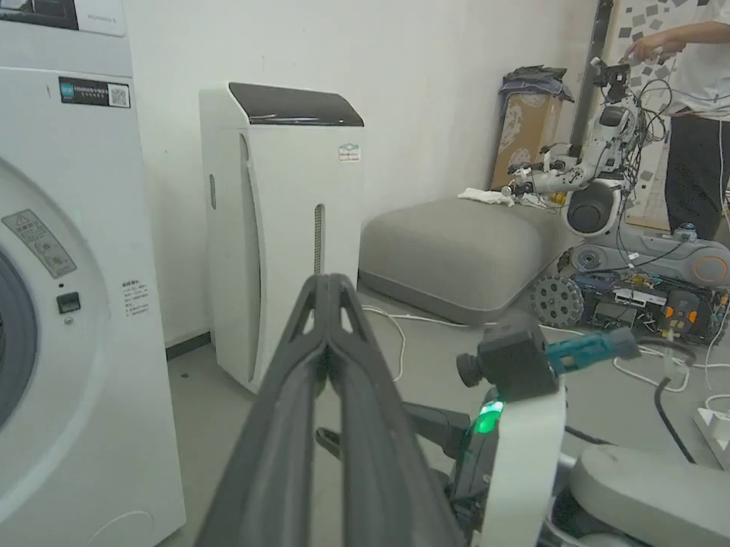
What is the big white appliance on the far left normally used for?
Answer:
It is normally used for washing clothes.
what depth is the surface at column 450, row 348 at
(in centimetres) No need to be exact. Number only.
Answer:
127
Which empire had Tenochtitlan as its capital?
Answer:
The Aztec Empire
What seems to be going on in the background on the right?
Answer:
A person seems to be standing by a wheeled robot and handling or adjusting it.
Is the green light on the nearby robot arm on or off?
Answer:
The green light is on.
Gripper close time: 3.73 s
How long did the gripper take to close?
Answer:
The gripper took 3.73 s to close.
